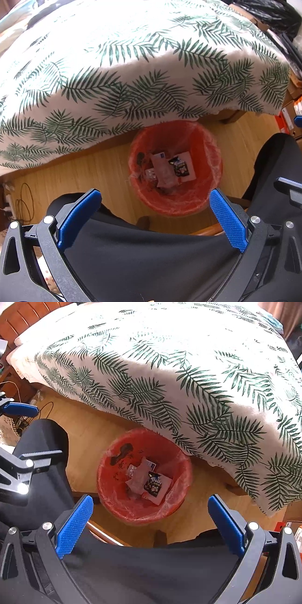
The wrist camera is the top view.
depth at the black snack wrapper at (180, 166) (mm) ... 595
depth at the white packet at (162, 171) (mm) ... 603
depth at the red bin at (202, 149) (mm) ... 465
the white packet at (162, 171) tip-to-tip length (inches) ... 6
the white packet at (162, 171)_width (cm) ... 8
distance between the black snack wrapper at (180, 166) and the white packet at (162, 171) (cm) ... 8
